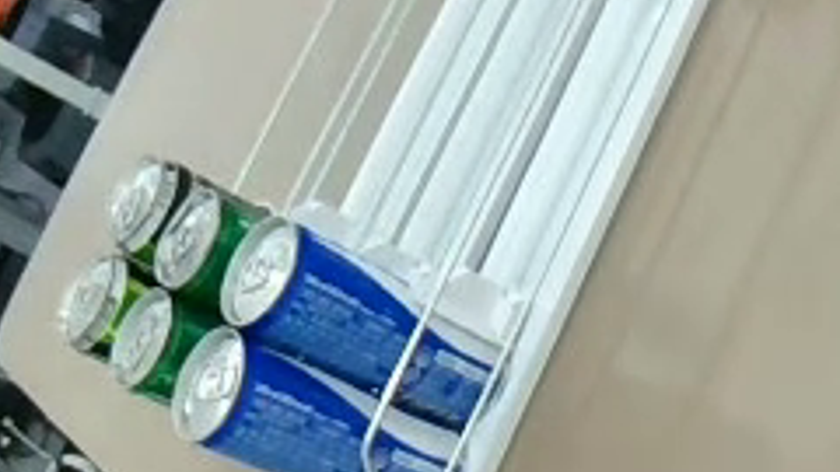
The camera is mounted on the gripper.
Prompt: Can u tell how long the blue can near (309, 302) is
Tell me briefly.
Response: Looks like 132 mm.

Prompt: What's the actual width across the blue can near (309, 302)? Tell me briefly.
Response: Probably around 48 mm.

